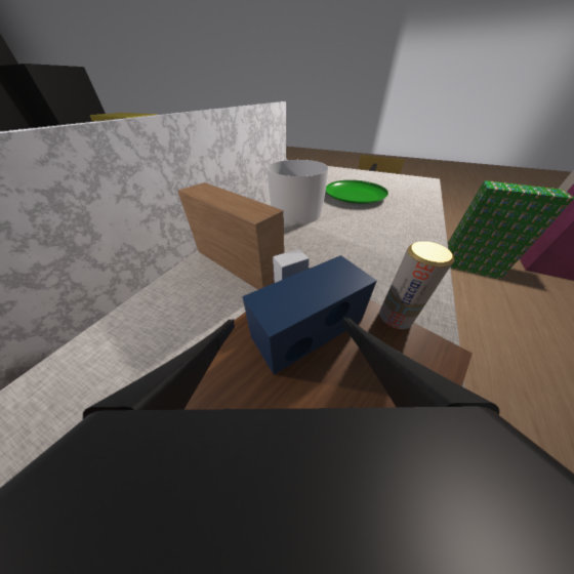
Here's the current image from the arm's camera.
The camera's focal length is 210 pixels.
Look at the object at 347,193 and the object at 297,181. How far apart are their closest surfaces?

6.9 centimeters

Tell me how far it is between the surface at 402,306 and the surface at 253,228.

24.6 centimeters

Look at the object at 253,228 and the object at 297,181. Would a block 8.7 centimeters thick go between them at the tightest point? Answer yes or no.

yes

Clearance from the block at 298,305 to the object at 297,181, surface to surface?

28.7 centimeters

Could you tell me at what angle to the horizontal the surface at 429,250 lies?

0°

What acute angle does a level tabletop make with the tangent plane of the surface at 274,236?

90°

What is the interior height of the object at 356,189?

1.8 centimeters

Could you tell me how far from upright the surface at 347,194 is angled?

86°

